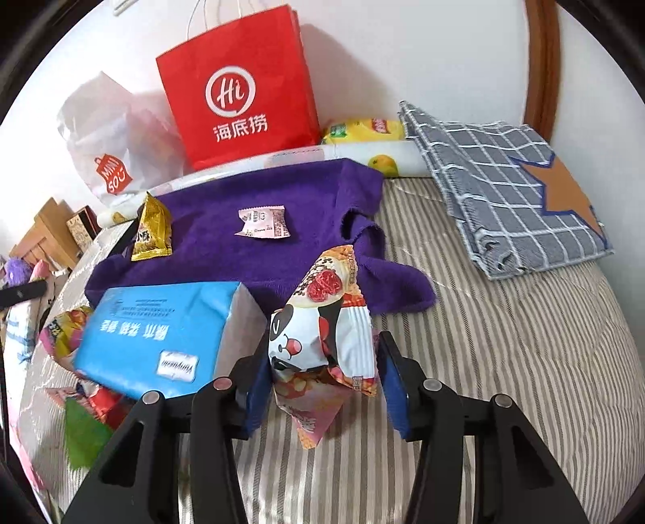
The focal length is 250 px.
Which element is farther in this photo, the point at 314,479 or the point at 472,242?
the point at 472,242

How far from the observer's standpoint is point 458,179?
0.211 metres

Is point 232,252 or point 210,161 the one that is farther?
point 210,161

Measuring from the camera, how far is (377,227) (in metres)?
0.195

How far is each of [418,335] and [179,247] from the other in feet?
0.931

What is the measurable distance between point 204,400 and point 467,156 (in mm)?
361

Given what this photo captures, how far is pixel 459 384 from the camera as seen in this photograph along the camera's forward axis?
0.137 m

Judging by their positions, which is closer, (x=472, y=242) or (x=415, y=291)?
(x=415, y=291)

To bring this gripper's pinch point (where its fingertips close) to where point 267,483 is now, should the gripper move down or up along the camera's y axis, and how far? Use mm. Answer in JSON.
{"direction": "down", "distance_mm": 91}

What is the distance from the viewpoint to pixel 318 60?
0.312 metres

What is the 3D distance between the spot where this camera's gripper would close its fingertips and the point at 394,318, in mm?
70

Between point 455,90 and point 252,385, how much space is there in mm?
535

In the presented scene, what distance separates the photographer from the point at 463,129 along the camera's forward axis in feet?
0.970

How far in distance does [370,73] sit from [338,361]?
0.461 metres

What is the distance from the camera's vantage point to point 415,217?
259 mm

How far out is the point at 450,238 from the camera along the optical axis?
231mm

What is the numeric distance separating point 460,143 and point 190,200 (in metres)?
0.410

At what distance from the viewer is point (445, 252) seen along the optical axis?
219 mm

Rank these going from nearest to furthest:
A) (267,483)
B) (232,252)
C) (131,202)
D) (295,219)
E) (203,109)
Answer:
(267,483)
(232,252)
(295,219)
(203,109)
(131,202)

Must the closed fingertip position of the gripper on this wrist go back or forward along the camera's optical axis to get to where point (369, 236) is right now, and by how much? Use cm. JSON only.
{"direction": "forward", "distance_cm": 6.0}

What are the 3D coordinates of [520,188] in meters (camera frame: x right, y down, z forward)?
(0.243, -0.108, 0.230)

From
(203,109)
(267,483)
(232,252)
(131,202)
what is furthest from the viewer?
(131,202)

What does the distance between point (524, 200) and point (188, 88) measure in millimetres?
494

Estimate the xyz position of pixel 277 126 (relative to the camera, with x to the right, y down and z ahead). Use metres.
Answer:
(-0.074, -0.220, 0.316)

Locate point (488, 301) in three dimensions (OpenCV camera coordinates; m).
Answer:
(0.133, 0.023, 0.174)

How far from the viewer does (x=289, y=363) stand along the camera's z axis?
0.297 ft

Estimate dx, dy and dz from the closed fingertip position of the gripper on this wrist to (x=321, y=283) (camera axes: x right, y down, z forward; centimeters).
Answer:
(-0.4, -3.3, -2.4)
